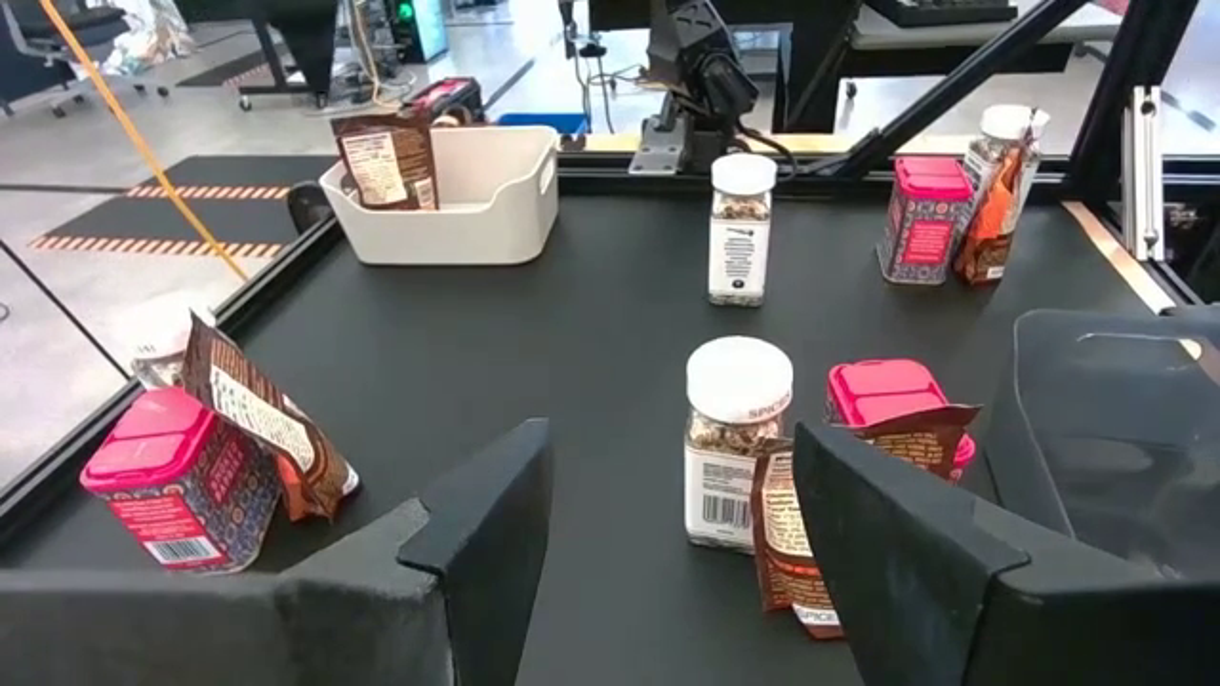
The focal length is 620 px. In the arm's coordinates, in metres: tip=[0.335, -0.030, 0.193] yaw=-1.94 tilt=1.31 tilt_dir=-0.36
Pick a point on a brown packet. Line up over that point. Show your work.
Brown packet: pixel (786, 544)
Where the gripper would land: below the picture
Error right in the picture ≈ 0.055 m
Error up in the picture ≈ 0.086 m
Picture right, in the arm's axes = (cos(yaw), sin(yaw)) = (cos(-1.94), sin(-1.94)) = (-0.361, -0.933)
Picture up, in the arm's axes = (-sin(yaw), cos(yaw)) = (0.933, -0.361)
Move = error right × picture right + error up × picture up = 0.055 × (-0.361, -0.933) + 0.086 × (0.933, -0.361) = (0.060, -0.082) m
New position = tip + move = (0.335, -0.030) + (0.060, -0.082) = (0.395, -0.112) m
Distance to move = √(0.060² + (-0.082)²) = 0.102 m
Lined up already (within 0.02 m)? 0.102 ≥ 0.02, so no
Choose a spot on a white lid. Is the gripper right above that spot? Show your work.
White lid: pixel (738, 380)
Where the gripper would land: below the picture
Error right in the picture ≈ 0.038 m
Error up in the picture ≈ 0.130 m
Picture right, in the arm's axes = (cos(yaw), sin(yaw)) = (cos(-1.94), sin(-1.94)) = (-0.361, -0.933)
Picture up, in the arm's axes = (-sin(yaw), cos(yaw)) = (0.933, -0.361)
Move = error right × picture right + error up × picture up = 0.038 × (-0.361, -0.933) + 0.130 × (0.933, -0.361) = (0.108, -0.082) m
New position = tip + move = (0.335, -0.030) + (0.108, -0.082) = (0.443, -0.112) m
Distance to move = √(0.108² + (-0.082)²) = 0.136 m
Lined up (within 0.02 m)? 0.136 ≥ 0.02, so no
